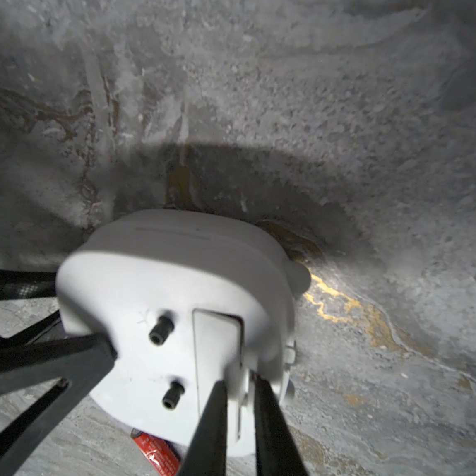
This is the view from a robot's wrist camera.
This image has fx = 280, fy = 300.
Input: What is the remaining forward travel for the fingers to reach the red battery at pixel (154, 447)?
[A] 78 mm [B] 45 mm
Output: B
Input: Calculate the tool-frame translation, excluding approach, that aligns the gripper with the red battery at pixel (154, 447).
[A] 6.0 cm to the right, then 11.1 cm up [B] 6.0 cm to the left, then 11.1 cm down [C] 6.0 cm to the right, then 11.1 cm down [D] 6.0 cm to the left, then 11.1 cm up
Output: B
